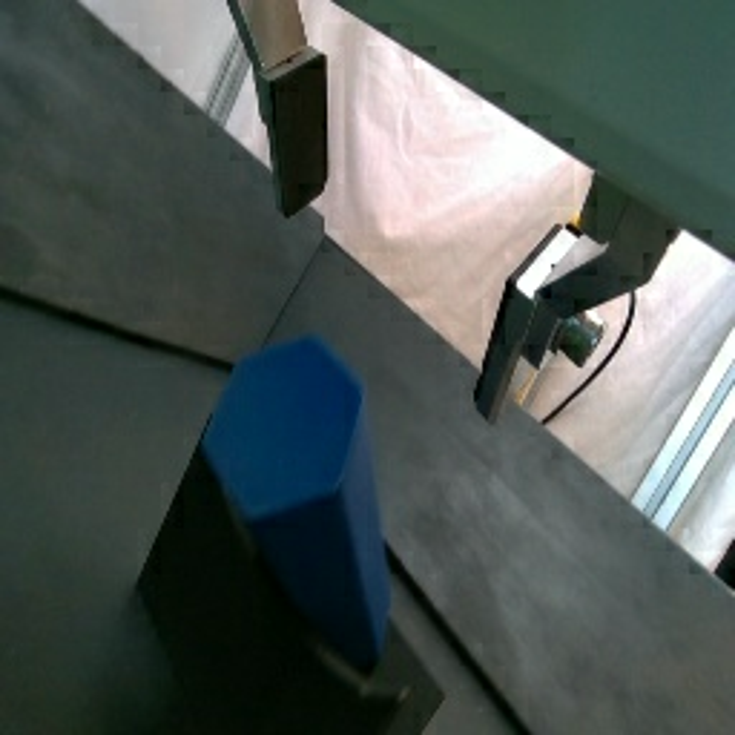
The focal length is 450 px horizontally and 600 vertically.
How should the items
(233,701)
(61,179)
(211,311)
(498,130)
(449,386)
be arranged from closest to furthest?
(233,701) < (61,179) < (211,311) < (449,386) < (498,130)

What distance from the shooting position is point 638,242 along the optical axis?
0.289ft

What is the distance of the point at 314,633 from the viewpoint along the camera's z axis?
0.536ft

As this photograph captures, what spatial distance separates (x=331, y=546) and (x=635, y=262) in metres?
0.101

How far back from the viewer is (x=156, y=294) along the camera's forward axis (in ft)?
1.351

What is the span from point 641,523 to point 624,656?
104 millimetres

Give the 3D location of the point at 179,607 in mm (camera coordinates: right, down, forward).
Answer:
(-79, 78, 197)

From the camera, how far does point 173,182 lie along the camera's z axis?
44.1cm

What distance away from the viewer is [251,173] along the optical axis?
1.761 ft

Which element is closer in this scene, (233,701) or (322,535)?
(322,535)

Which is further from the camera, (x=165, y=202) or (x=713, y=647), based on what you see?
(x=165, y=202)

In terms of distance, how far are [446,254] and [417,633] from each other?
416mm

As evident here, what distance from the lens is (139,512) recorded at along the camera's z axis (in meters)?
0.249

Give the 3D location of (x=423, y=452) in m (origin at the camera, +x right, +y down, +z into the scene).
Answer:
(0.064, 0.061, 0.447)

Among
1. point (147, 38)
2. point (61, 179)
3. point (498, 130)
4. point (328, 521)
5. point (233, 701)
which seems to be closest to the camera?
point (328, 521)

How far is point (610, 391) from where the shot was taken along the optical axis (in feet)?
1.738

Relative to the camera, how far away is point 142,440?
298 mm

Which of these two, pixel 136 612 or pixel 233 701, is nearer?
pixel 233 701

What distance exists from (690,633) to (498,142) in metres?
0.489

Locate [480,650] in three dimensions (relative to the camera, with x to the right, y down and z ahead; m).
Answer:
(0.095, 0.163, 0.347)

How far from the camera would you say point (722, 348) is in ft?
1.566

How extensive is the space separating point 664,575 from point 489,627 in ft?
0.534

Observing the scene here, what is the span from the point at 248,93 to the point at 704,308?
33.43 inches
